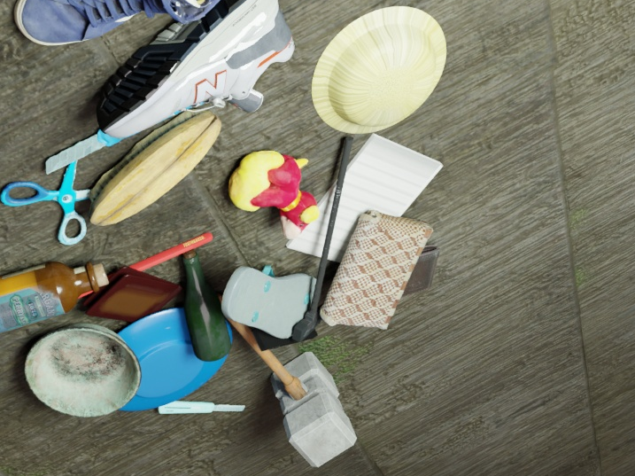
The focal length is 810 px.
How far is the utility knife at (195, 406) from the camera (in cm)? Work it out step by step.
Opposite edges: (158, 407), (245, 407)
Actual size parallel to the image plane ~ 14.4 cm
Size in pixels = 245 - 158 = 87 px
Distance = focal length * actual size / size in pixels = 810 * 14.4 / 87 = 134.1 cm
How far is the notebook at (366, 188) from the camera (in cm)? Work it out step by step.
Opposite edges: (406, 147), (316, 256)
Actual size parallel to the image plane ~ 20.3 cm
Size in pixels = sqrt((406 - 316)**2 + (256 - 147)**2) = 141 px
Distance = focal length * actual size / size in pixels = 810 * 20.3 / 141 = 116.6 cm
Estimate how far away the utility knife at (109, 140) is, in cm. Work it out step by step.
Opposite edges: (44, 172), (209, 106)
Actual size parallel to the image plane ~ 20.3 cm
Size in pixels = sqrt((209 - 44)**2 + (172 - 106)**2) = 178 px
Distance = focal length * actual size / size in pixels = 810 * 20.3 / 178 = 92.4 cm
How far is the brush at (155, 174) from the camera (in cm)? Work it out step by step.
Opposite edges: (89, 220), (215, 114)
Actual size parallel to the image plane ~ 19.4 cm
Size in pixels = sqrt((215 - 89)**2 + (220 - 114)**2) = 165 px
Distance = focal length * actual size / size in pixels = 810 * 19.4 / 165 = 95.2 cm
